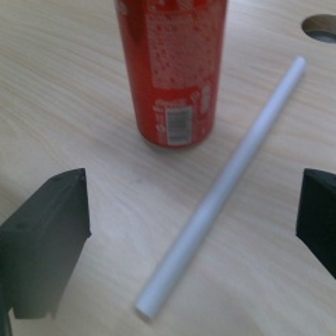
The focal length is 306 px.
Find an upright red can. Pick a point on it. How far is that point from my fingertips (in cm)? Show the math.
Where the fingertips would meet: at (190, 185), depth ≈ 11.2 cm
Upright red can: at (174, 66), depth ≈ 16.4 cm
Ahead = object depth − fingertip depth = 16.4 − 11.2 = 5.2 cm
Right of the fingertips ≈ -0.4 cm
Down from the fingertips ≈ -6.1 cm
Distance = √(ahead² + right² + down²) = √(5.2² + (-0.4)² + (-6.1)²) = 8.0 cm
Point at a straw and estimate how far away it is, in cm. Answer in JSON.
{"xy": [223, 184], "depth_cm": 19.4}
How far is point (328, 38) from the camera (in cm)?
29.9
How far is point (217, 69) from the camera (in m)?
0.181
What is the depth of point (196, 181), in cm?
20.0
